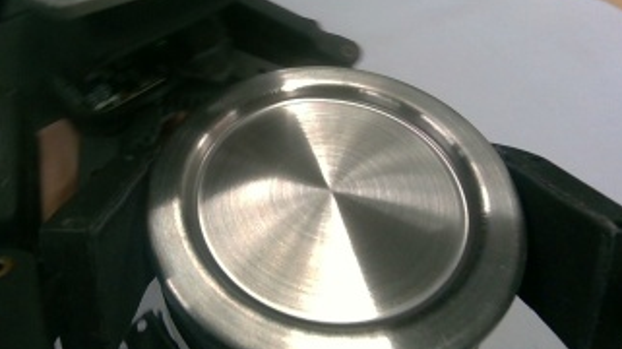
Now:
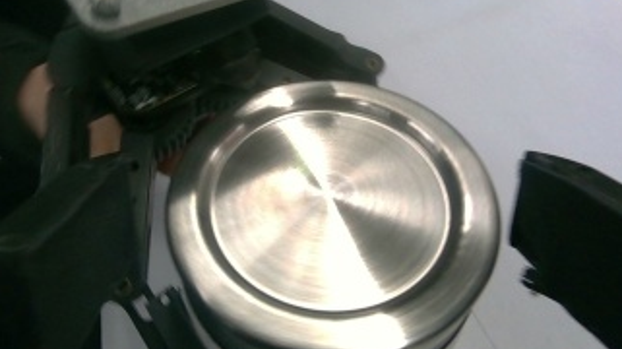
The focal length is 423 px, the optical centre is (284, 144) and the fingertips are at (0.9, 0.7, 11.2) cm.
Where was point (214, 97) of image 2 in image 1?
[183, 94]
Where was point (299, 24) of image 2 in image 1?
[269, 11]
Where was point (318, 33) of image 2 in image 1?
[291, 20]
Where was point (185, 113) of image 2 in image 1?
[150, 113]
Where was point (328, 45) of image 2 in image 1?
[302, 32]
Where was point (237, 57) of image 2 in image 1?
[207, 47]
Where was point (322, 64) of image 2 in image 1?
[297, 54]
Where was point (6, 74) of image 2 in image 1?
out of view
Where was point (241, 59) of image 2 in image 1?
[211, 49]
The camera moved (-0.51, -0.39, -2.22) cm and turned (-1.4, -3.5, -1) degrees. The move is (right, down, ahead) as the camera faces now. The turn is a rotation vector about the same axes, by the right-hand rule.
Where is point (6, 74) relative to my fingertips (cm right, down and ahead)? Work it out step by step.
In image 1: out of view, so can't triangulate
Estimated depth ≈ 22.2 cm
Right of the camera = (x - centre x) · depth / focal length = (6 - 284) · 22.2 / 423 = -14.6 cm
Down from the camera = (y - centre y) · depth / focal length = (74 - 144) · 22.2 / 423 = -3.7 cm
Offset = (right, down, depth) - fingertips = (-14.6, -3.7, 22.2) - (0.9, 0.7, 11.2) = (-15.5, -4.4, 11.0) cm
Would the fingertips close on that exact spot? no
